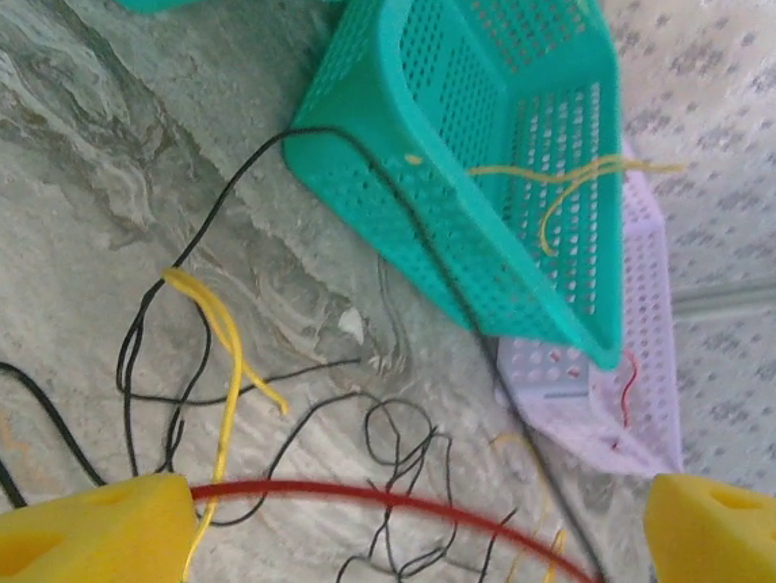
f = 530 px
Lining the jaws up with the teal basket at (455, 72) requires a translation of 0.033 m right and 0.054 m up.
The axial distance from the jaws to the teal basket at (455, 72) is 0.426 m.
